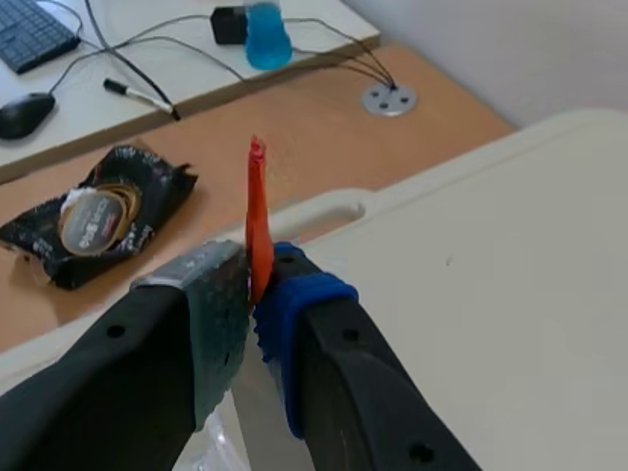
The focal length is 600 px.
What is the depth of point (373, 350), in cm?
8.8
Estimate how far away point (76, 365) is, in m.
0.079
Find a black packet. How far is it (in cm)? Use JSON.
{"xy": [166, 186], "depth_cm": 68.8}
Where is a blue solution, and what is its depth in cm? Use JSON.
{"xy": [266, 41], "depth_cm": 86.7}
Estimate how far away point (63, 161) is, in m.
0.800
